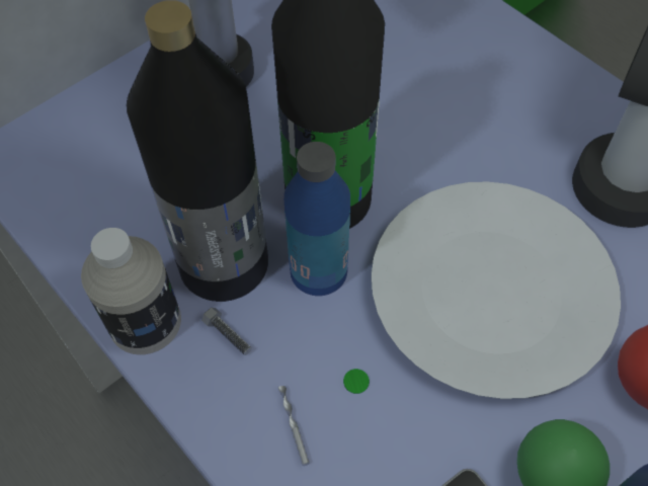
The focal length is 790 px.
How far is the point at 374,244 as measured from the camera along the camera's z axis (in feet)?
2.553

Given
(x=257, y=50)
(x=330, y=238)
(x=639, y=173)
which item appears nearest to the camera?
(x=330, y=238)

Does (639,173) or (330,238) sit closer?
(330,238)

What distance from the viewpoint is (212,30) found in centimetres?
81.4

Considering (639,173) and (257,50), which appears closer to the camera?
(639,173)

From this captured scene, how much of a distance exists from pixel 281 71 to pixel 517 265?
0.304 metres

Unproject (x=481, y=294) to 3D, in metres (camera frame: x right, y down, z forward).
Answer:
(0.148, 0.048, 0.744)

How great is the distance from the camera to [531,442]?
2.029 feet

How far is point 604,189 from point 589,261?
75mm

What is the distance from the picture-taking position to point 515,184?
0.815m

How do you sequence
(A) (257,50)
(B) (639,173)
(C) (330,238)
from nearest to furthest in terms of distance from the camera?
1. (C) (330,238)
2. (B) (639,173)
3. (A) (257,50)

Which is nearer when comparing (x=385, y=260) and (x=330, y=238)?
(x=330, y=238)

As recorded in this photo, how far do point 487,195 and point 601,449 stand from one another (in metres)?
0.276

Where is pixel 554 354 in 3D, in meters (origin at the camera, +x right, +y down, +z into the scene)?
(0.204, 0.099, 0.704)

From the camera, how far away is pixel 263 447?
2.206 ft

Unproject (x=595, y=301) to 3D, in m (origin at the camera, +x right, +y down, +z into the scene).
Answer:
(0.249, 0.053, 0.728)

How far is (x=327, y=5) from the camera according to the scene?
0.565 metres

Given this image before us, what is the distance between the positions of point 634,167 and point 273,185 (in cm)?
34.9

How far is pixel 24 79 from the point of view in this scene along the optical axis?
84.0 centimetres

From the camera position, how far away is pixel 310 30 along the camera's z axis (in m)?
0.577

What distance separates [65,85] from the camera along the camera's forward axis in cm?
88.5

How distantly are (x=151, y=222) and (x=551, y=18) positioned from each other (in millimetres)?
1422

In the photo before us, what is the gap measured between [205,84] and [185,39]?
36mm
